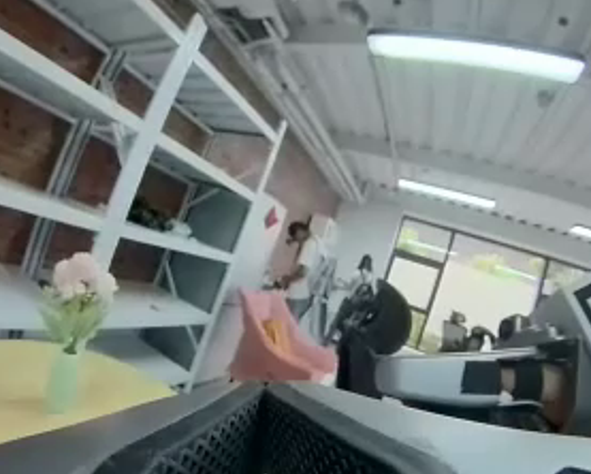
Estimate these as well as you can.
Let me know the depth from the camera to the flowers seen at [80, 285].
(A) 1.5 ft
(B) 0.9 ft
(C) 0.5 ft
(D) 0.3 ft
A
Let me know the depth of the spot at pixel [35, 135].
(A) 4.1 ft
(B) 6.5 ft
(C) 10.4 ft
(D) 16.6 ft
A
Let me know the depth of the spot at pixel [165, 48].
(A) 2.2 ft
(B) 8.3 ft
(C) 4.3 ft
C
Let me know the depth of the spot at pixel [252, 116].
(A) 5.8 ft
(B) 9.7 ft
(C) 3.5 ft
A
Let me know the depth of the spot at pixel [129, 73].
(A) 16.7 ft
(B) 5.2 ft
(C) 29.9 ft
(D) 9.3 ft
B
